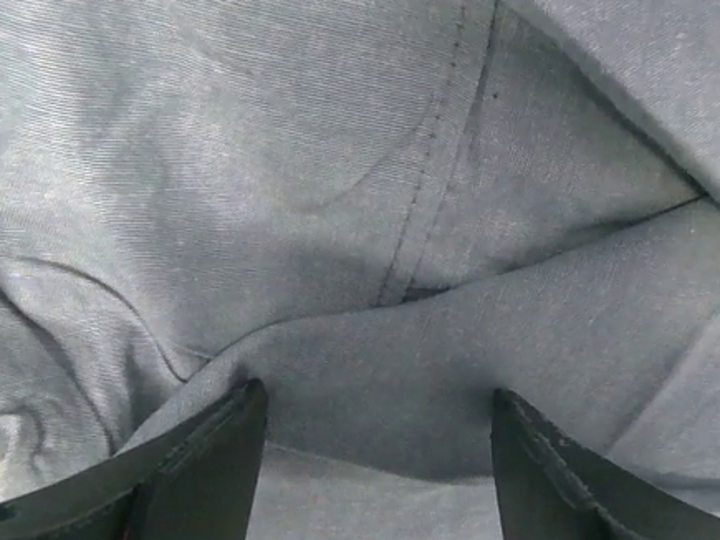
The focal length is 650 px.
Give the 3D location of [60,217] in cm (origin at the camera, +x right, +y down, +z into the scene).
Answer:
(-5.7, -1.0, 12.9)

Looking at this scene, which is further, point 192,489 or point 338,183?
point 338,183

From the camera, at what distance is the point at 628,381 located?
0.148m

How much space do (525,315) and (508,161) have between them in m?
0.035

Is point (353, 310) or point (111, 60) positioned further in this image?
point (353, 310)

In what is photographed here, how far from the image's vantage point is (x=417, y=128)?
123mm

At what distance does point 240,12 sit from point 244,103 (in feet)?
0.049

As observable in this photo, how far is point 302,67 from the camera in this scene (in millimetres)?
117

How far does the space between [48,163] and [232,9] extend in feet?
0.144

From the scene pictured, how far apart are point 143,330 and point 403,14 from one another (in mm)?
83

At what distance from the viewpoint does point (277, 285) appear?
0.455 feet

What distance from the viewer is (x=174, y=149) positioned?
125 millimetres

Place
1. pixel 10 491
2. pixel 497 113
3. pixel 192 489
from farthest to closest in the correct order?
pixel 10 491 > pixel 497 113 > pixel 192 489

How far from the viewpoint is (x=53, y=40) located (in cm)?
11.4

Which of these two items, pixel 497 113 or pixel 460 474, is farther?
pixel 460 474

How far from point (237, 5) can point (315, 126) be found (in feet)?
0.077

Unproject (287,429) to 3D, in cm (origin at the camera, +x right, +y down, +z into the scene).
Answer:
(-1.7, 3.8, 15.3)

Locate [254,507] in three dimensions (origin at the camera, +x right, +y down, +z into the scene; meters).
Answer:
(-0.027, 0.061, 0.163)

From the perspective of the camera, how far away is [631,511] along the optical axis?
7.6 centimetres

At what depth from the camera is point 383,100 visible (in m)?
0.121

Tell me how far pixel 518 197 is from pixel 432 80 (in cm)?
2.9

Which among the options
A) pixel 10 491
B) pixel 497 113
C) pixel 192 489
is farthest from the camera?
pixel 10 491

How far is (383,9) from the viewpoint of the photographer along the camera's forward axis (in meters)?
0.114
